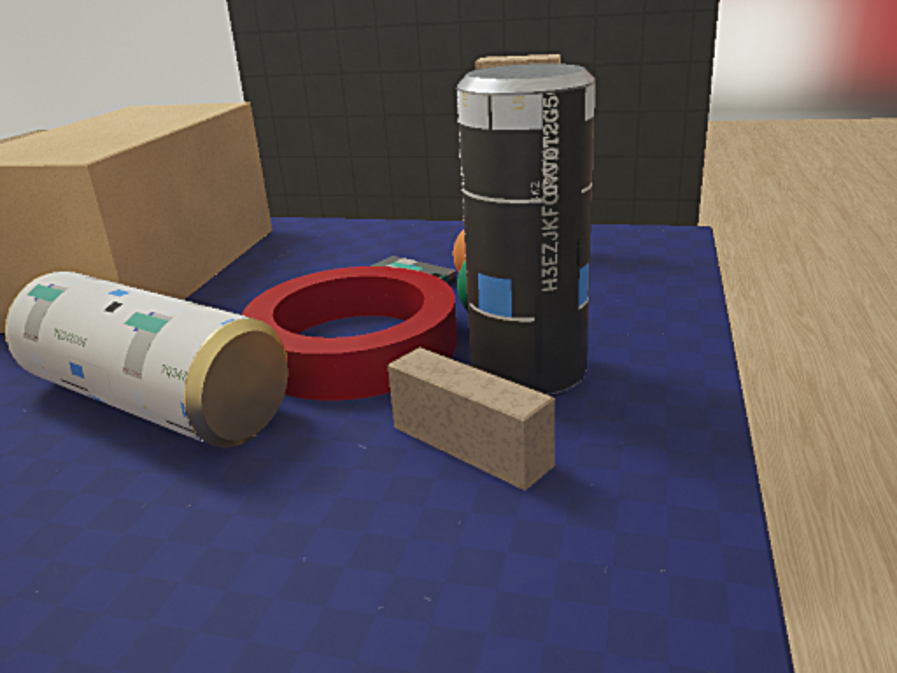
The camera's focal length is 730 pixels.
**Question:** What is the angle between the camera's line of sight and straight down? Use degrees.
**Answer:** Approx. 64 degrees

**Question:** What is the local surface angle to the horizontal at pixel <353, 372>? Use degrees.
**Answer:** Approx. 90 degrees

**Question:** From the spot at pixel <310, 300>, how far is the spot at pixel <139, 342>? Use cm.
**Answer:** Approx. 12 centimeters

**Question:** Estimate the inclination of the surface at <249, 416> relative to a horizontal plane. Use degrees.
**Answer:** Approx. 90 degrees

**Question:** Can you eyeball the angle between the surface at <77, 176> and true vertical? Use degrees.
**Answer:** Approx. 0 degrees

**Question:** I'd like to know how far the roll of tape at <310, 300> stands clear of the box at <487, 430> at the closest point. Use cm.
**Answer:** Approx. 2 centimeters

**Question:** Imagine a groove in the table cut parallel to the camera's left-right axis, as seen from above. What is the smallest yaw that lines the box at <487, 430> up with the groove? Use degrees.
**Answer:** Approx. 42 degrees

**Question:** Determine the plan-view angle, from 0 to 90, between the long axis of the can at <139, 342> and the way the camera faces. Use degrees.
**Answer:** Approx. 56 degrees

